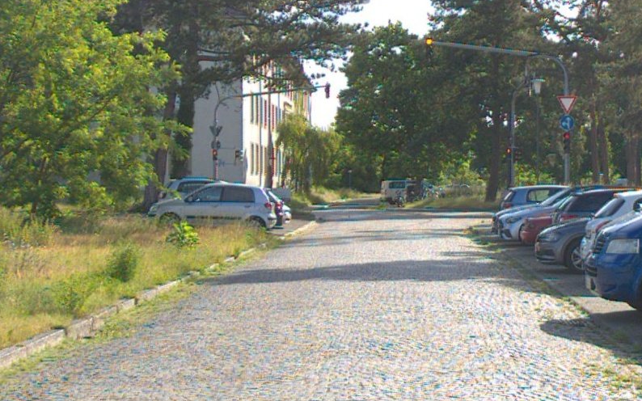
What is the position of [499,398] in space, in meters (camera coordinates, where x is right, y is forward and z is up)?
(1.33, 9.68, -1.41)

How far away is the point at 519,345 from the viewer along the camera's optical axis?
1274 cm

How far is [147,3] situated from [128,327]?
41.3 m

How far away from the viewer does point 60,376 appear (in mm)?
11411

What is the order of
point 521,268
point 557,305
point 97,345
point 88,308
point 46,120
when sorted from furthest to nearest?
point 46,120 > point 521,268 > point 557,305 > point 88,308 > point 97,345

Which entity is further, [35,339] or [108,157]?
[108,157]

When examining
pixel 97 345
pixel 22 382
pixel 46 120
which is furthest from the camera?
pixel 46 120

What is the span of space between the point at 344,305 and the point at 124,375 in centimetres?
603

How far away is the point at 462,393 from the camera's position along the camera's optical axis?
9.65m

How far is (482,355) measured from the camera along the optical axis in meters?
12.2

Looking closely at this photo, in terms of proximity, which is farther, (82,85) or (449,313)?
(82,85)

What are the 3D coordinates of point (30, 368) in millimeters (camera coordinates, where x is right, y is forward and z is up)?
(-2627, 12110, -1452)

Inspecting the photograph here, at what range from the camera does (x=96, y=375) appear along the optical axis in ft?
36.9

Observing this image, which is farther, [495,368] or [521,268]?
[521,268]

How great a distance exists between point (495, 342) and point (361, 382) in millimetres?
3188

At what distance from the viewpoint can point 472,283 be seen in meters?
20.9

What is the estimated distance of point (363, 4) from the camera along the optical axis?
197 ft

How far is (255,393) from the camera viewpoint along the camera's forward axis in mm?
9865

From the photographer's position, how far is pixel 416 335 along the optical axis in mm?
13527

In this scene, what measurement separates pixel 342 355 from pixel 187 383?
193 cm

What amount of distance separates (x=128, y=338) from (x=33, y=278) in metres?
3.21

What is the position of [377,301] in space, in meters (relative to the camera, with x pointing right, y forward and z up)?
(0.74, 17.18, -1.27)

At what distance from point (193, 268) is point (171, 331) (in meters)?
8.94
